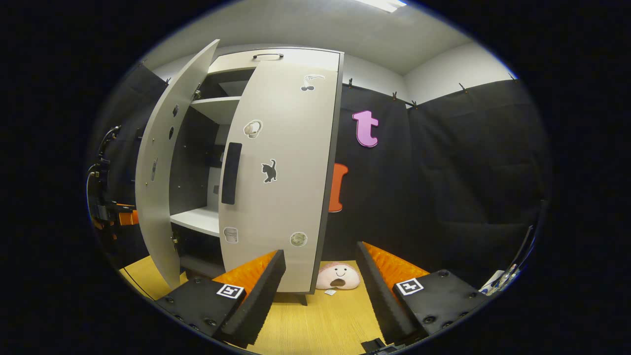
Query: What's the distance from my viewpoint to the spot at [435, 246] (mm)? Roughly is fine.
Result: 710mm
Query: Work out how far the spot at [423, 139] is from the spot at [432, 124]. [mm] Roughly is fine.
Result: 155mm
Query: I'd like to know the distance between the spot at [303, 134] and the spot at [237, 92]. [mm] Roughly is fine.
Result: 520mm
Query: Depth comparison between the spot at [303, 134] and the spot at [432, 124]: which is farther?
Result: the spot at [432, 124]
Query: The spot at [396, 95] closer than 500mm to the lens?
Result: no
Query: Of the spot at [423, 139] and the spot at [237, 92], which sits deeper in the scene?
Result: the spot at [423, 139]
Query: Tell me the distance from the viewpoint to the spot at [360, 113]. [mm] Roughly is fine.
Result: 965mm
